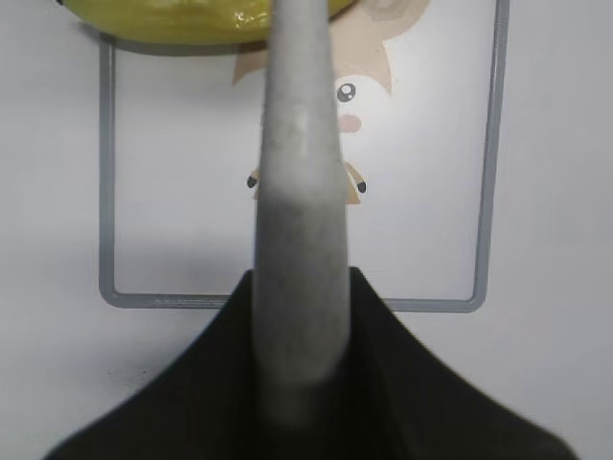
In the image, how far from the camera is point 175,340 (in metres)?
0.28

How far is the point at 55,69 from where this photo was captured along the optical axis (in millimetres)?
254

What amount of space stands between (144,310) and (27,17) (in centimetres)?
17.0

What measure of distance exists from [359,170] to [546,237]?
122mm

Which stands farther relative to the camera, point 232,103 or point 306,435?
point 232,103

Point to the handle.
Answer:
(298, 172)

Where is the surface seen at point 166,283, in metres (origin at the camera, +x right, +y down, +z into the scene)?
(-0.081, 0.041, 0.269)

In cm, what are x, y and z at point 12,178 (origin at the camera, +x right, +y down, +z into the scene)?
(-16.2, -1.8, 26.0)

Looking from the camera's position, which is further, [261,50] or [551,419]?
[551,419]

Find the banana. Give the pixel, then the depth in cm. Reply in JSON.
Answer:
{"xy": [183, 21], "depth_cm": 22.6}

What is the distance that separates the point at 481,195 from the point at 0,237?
27.4cm

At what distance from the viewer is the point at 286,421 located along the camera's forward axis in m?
0.09

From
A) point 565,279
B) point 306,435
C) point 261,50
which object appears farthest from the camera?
point 565,279

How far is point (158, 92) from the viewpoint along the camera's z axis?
0.26 metres

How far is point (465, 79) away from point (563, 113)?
2.47 inches

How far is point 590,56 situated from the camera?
27.1 centimetres

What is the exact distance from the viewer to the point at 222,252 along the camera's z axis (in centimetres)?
26.9

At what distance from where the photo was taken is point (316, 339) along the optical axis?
0.08m

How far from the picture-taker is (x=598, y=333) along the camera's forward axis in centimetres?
29.6
